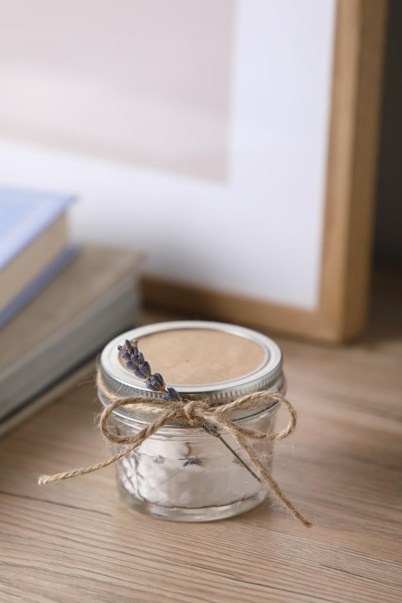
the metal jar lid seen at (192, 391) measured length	7 centimetres
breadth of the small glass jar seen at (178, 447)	7 centimetres
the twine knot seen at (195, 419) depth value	41 centimetres
